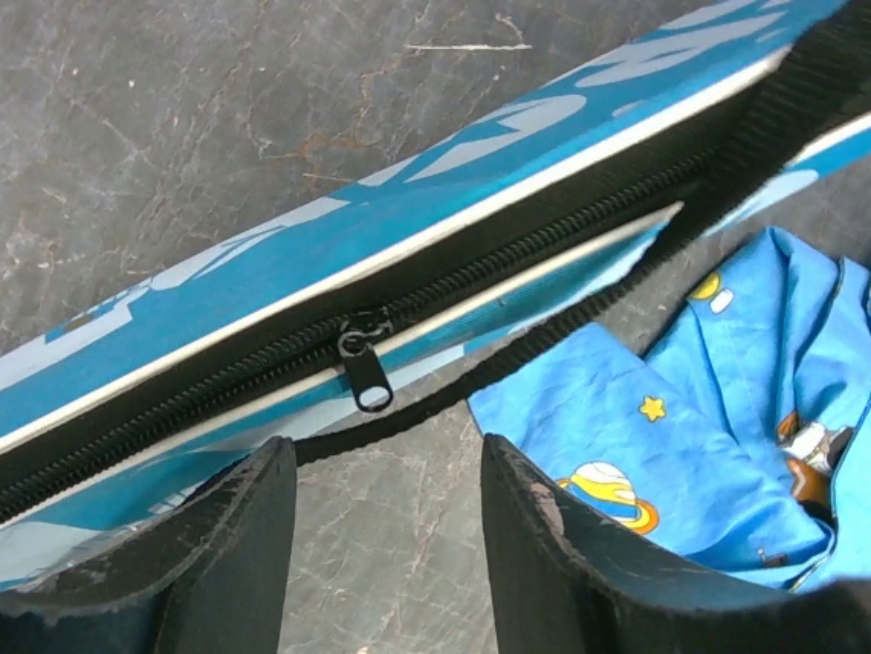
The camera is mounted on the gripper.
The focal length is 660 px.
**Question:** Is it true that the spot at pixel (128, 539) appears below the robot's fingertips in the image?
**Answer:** yes

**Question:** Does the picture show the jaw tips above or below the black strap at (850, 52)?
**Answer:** below

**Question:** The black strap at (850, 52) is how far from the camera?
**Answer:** 11.9 centimeters

